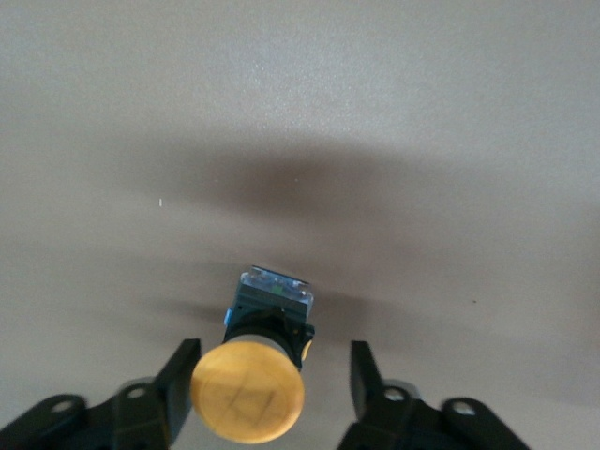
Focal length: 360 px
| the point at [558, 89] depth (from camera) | 16.3 cm. |
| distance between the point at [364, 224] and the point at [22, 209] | 17.7 cm. |
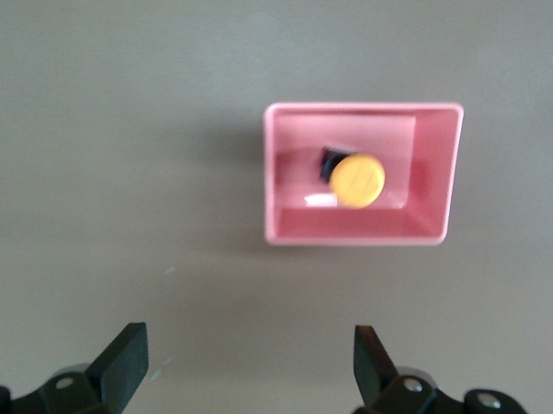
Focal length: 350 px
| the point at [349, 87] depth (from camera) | 31.7 cm. |
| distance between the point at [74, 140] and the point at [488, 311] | 46.2 cm. |
